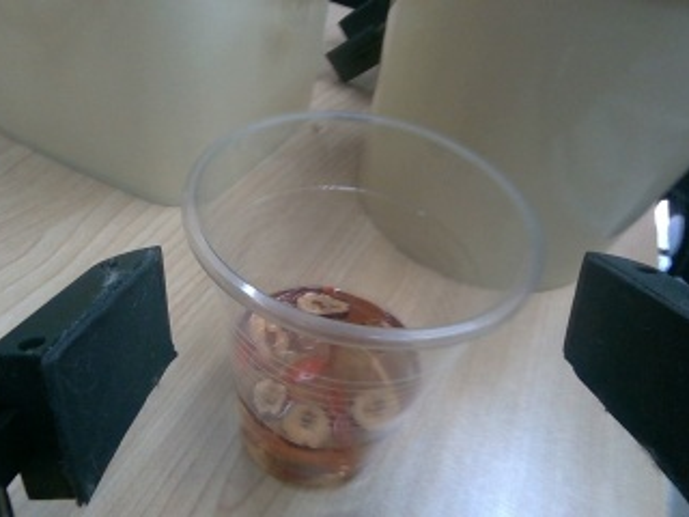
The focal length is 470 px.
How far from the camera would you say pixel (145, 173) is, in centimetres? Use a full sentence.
Pixel (145, 173) appears at a camera distance of 20.8 cm.
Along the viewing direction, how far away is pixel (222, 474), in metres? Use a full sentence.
Relative to the camera, pixel (222, 474) sits at a depth of 0.142 m.
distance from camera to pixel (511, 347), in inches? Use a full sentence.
From the viewpoint of this photo, pixel (511, 347) is 7.6 in away.
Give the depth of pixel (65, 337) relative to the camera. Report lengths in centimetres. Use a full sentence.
From the lens, pixel (65, 337) is about 6.5 cm away.
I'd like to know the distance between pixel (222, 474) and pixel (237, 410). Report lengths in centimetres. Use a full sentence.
Going straight from pixel (222, 474) to pixel (237, 410) covers 2.1 cm.
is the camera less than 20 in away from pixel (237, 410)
yes
